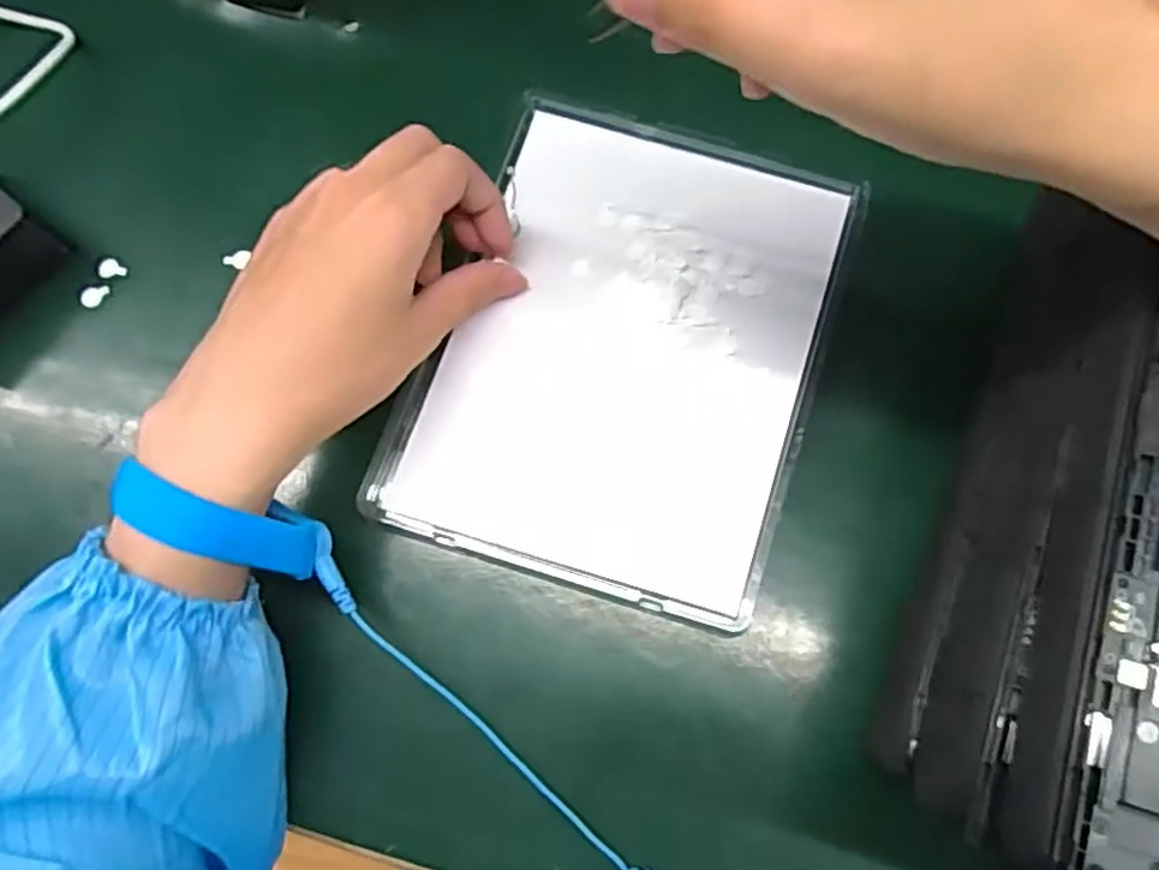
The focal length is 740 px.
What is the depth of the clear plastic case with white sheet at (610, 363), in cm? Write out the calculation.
Endpoints: (681, 134), (549, 579)
Real size ≈ 20.2 cm
Apparent size = √((681 − 549)² + (579 − 134)²) = 464 px
Depth = focal length × real size / apparent size = 740 × 20.2 / 464 = 32.2 cm
